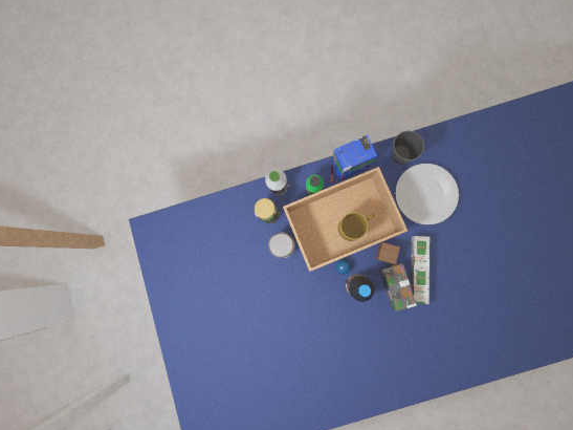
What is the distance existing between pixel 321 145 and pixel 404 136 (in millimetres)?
995

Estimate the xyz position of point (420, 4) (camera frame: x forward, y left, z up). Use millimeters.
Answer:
(2237, -749, 1173)

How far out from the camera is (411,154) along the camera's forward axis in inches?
50.12

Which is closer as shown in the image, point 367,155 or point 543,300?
point 367,155

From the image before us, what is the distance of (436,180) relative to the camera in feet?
4.16

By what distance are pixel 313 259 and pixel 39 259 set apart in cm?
173.0

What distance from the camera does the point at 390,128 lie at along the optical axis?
2.18 meters

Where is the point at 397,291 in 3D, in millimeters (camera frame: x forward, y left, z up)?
(1168, -319, -218)

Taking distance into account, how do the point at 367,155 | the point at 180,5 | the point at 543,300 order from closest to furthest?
the point at 367,155
the point at 543,300
the point at 180,5

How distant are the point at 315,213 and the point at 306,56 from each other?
130.9 centimetres

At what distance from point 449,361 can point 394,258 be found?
350mm

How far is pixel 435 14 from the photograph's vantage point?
7.305 ft

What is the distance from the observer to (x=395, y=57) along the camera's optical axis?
2.22 metres

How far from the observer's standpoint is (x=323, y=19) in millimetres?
2263

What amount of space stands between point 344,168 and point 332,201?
174 millimetres

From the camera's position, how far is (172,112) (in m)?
2.26

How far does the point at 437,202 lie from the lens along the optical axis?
1261 millimetres

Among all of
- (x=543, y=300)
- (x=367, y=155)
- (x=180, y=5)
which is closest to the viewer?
(x=367, y=155)

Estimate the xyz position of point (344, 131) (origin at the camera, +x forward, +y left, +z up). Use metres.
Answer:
(2.192, -0.314, 0.453)

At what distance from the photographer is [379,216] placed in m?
1.27

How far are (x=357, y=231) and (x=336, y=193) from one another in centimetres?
13.6

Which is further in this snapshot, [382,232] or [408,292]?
[382,232]

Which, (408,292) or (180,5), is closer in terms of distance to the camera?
(408,292)
